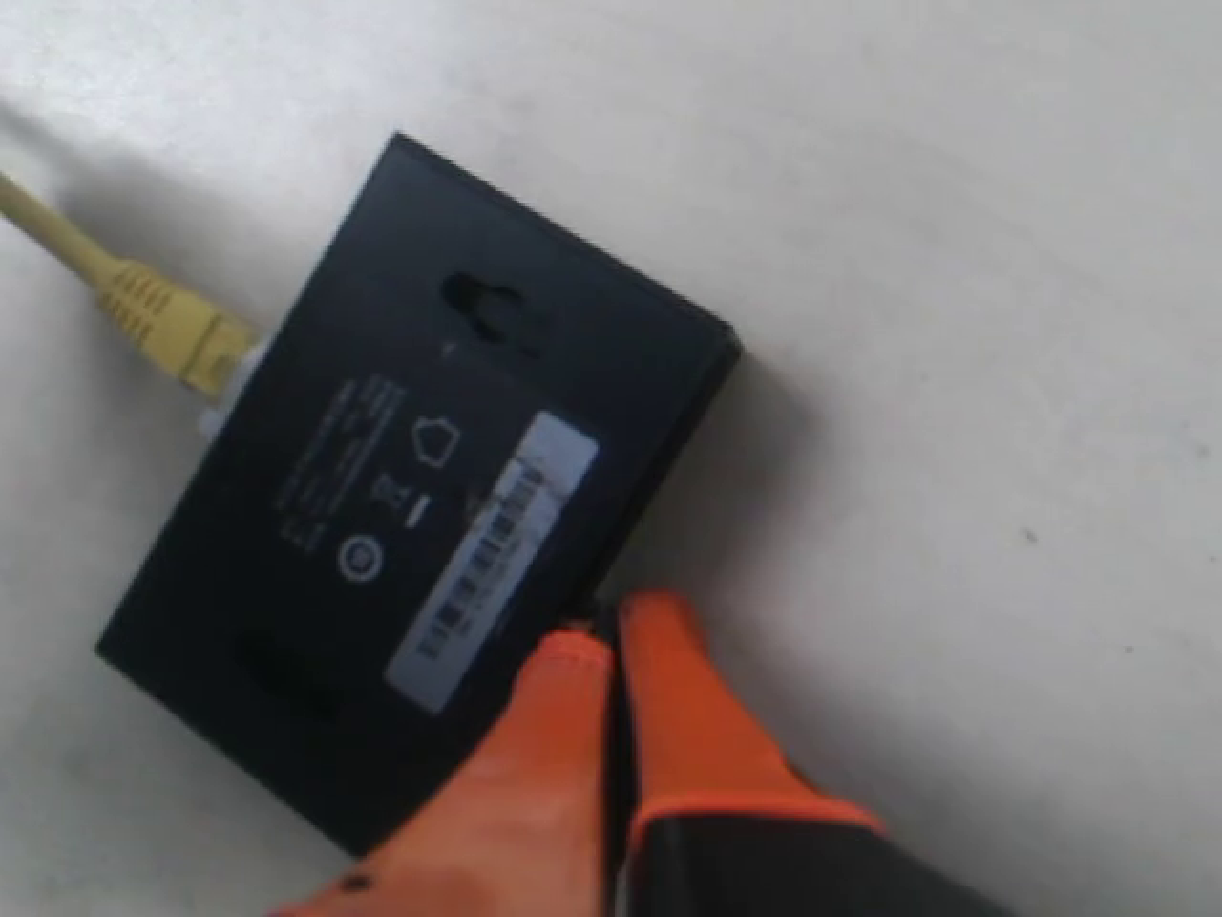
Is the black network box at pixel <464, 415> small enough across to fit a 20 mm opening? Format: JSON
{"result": false}
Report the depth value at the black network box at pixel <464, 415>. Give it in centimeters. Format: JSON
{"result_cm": 11.2}
